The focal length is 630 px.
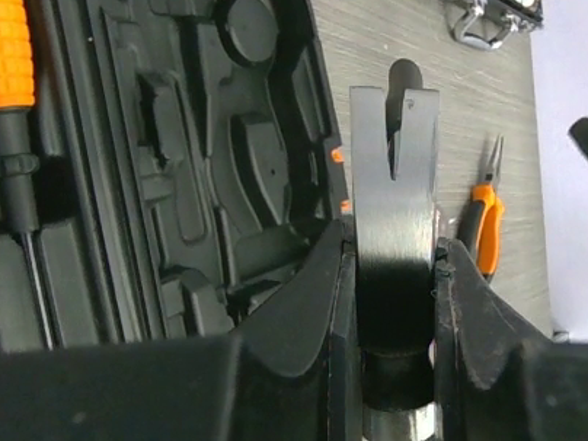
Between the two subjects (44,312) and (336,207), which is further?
(336,207)

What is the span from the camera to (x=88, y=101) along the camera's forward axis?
24.7cm

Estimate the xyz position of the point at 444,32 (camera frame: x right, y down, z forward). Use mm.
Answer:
(140, -175, 561)

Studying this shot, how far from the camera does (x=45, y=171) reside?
0.242 m

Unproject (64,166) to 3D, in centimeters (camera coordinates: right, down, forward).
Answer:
(-8.0, -2.0, 24.3)

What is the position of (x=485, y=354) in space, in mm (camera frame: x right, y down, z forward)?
(24, 17, 77)

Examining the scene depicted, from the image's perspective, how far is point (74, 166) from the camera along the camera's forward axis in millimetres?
243

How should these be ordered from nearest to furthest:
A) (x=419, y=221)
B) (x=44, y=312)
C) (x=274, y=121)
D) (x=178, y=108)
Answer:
(x=419, y=221) < (x=44, y=312) < (x=178, y=108) < (x=274, y=121)

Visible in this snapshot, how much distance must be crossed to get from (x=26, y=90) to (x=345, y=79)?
243 mm

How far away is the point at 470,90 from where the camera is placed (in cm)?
60.3

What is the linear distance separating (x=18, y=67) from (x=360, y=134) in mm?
151

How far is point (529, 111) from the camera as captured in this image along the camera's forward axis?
0.743 metres

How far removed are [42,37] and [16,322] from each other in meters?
0.098

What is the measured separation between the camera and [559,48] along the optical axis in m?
0.781

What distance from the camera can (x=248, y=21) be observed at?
330 millimetres

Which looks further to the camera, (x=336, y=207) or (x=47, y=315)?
(x=336, y=207)

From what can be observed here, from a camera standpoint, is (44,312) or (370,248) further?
(44,312)

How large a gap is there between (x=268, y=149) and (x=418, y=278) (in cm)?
22.4

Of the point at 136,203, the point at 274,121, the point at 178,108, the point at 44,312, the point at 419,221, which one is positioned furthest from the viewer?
the point at 274,121

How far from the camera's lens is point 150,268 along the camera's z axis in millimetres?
264

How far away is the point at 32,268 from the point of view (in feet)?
0.771

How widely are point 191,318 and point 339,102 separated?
7.78 inches

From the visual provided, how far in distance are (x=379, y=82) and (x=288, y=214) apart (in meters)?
0.159
